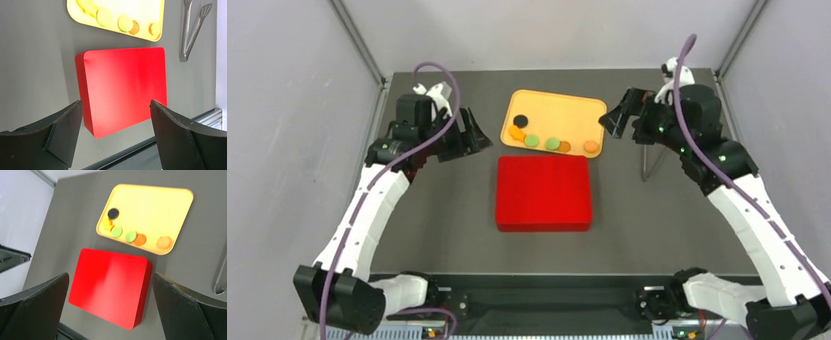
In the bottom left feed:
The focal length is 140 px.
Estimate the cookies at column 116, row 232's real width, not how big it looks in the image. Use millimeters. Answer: About 42 mm.
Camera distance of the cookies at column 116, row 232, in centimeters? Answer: About 51.7 cm.
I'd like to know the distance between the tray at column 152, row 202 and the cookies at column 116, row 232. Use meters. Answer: About 0.163 m.
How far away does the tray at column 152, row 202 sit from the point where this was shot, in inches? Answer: About 19.0 in.
